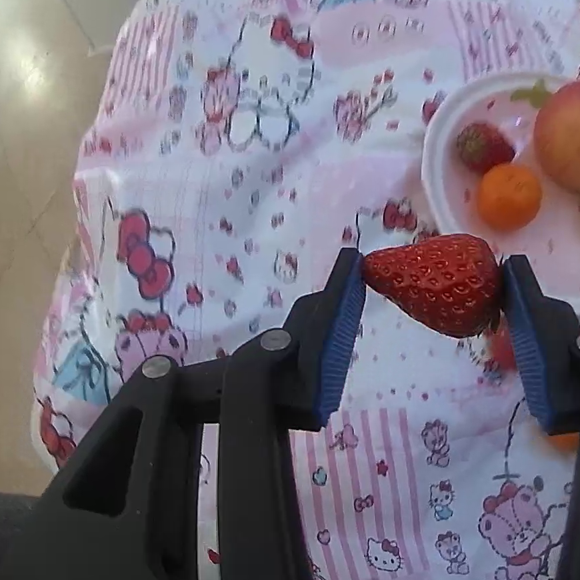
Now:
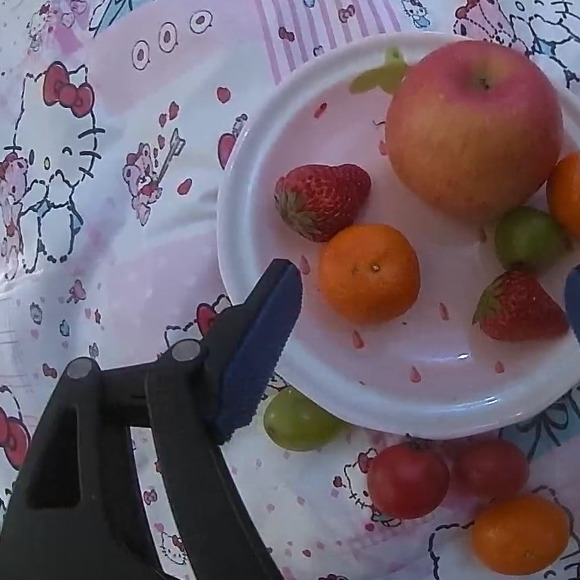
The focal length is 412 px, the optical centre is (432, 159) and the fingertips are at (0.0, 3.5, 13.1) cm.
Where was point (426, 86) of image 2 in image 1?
[572, 97]
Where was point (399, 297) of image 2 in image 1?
[527, 212]
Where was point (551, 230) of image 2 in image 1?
out of view
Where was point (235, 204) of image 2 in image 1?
[435, 144]
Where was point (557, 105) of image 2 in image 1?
out of view
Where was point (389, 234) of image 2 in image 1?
[529, 174]
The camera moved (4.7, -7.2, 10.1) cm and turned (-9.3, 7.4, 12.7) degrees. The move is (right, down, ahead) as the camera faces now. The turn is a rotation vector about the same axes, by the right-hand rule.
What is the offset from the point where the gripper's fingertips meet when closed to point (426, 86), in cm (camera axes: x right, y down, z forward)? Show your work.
In image 1: (572, 97)
Lens distortion: too large to triangulate
Depth by eye: about 16.0 cm
Right of the camera = (x - centre x) * depth / focal length = (426 - 432) * 16.0 / 412 = -0.2 cm
Down from the camera = (y - centre y) * depth / focal length = (86 - 159) * 16.0 / 412 = -2.8 cm
Offset = (right, down, depth) - fingertips = (-0.2, -2.8, 16.0) - (0.0, 3.5, 13.1) = (-0.2, -6.3, 2.9) cm
Is that point where the fingertips would close? no
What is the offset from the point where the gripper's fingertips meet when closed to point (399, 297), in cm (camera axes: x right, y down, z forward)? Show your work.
In image 1: (527, 212)
Lens distortion: small
Without the rotation = (527, 212) rotated by (9.3, -7.4, -12.7) degrees = (474, 129)
Shift in y = 129 - 297 = -168 px
Pixels from centre = 129 - 159 = -30 px
Depth = (focal length * move down - pixels from centre * move ahead) / shift = (412 * (-7.2) - (-30) * 10.1) / (-168) = (-2966.4 - (-303)) / (-168) = -2663.4 / (-168) = 15.9 cm
Right of the camera: about -1.3 cm
Down from the camera: about 5.6 cm
Offset = (right, down, depth) - fingertips = (-1.3, 5.6, 15.9) - (0.0, 3.5, 13.1) = (-1.3, 2.1, 2.8) cm
Is that point where the fingertips would close? no
